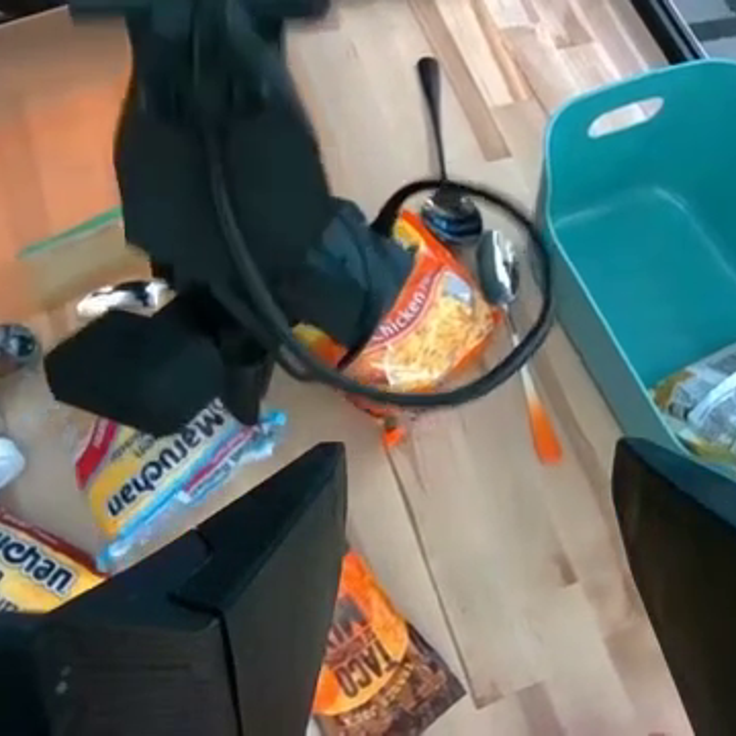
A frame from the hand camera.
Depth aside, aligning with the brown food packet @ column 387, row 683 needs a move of 3.7 cm left and 25.0 cm down.
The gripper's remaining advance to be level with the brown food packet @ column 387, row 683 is 19.6 cm.
